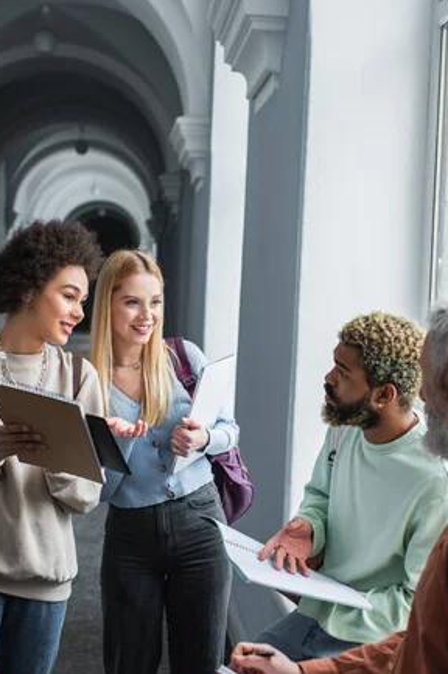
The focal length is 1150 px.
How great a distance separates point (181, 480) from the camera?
3.38 meters

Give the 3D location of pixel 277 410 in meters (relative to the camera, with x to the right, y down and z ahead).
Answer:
(0.21, 0.29, 4.55)

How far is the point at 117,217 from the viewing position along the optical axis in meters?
46.2

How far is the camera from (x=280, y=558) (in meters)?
2.78

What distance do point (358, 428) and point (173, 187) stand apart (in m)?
10.8

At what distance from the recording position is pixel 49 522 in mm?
2892

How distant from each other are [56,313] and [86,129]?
74.3 feet

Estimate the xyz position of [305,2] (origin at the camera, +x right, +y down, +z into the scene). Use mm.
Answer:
(293, -1200, 4108)

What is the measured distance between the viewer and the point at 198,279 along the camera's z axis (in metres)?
9.10

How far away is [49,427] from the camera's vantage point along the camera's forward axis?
104 inches

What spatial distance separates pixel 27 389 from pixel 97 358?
81 cm

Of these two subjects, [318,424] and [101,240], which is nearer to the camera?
[318,424]

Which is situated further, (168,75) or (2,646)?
(168,75)

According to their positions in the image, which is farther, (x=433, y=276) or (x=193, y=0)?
(x=193, y=0)

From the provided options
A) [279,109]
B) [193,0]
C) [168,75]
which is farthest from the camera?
[168,75]

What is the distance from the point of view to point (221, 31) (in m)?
5.24

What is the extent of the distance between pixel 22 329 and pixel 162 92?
11411mm

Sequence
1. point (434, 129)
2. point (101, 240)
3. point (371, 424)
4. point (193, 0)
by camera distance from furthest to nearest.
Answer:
point (101, 240), point (193, 0), point (434, 129), point (371, 424)

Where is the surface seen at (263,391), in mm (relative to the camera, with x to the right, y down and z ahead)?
(172, 237, 5013)

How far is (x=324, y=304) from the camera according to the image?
405 cm

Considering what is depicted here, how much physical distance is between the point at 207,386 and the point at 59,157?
2750 centimetres

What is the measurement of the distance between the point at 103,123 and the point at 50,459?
1990 centimetres

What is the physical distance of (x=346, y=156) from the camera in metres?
3.99
